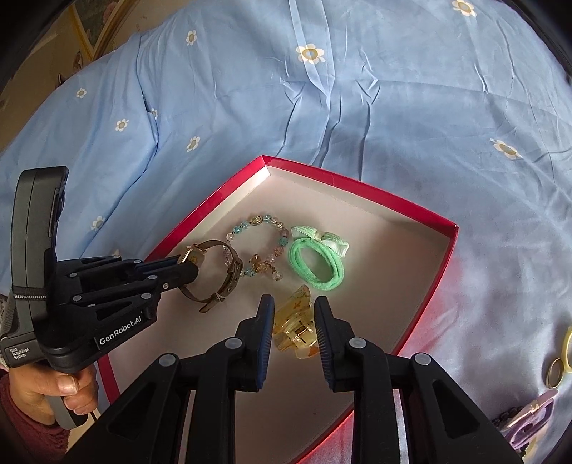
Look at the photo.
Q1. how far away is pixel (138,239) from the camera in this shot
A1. 12.3 inches

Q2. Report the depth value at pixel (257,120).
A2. 14.0 inches

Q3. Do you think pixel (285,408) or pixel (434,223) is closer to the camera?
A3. pixel (285,408)

